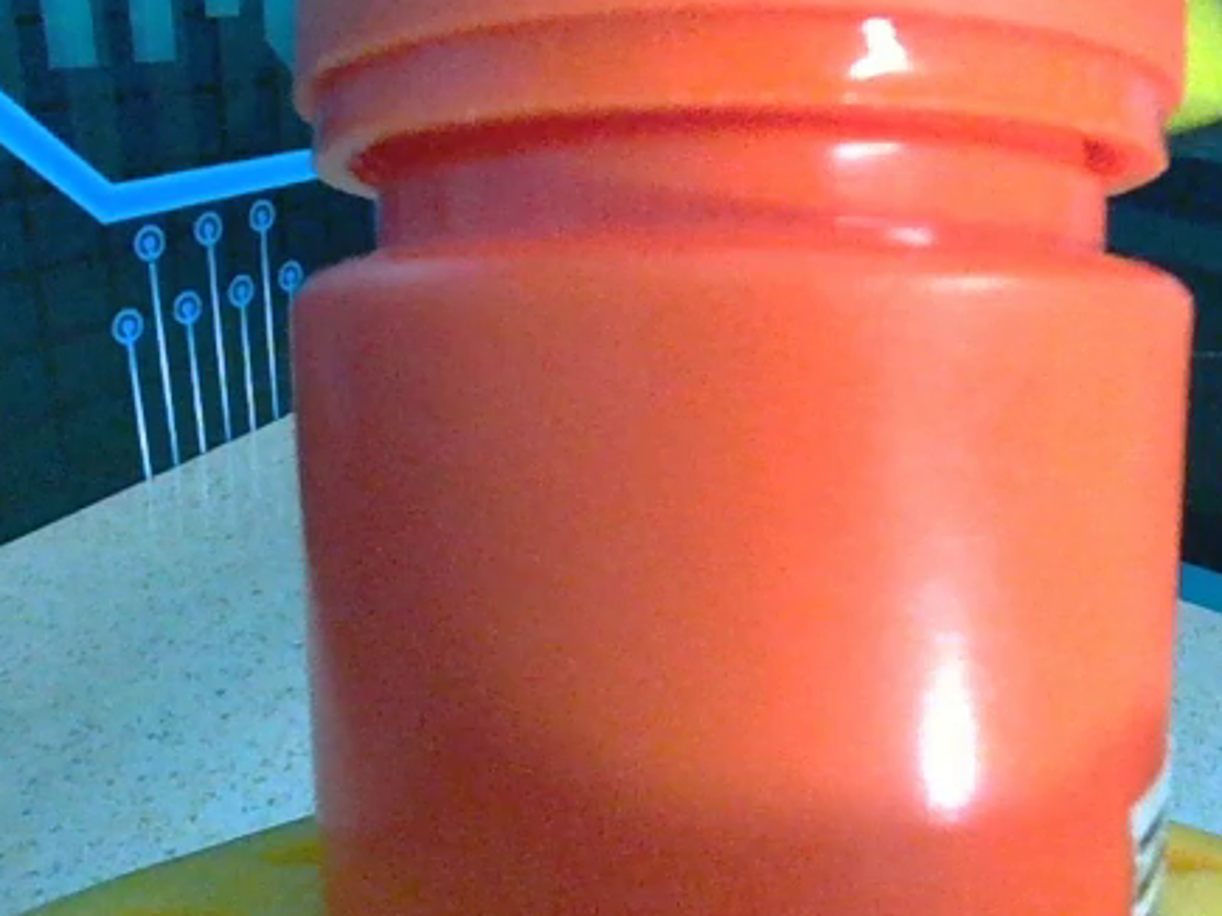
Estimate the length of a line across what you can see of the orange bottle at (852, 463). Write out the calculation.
True size ≈ 4.4 cm
Opposite edges: (301, 463), (1181, 463)
Size in the image = 1181 - 301 = 880 px
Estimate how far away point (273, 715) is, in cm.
43.7
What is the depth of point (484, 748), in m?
0.048
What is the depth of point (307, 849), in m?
0.075
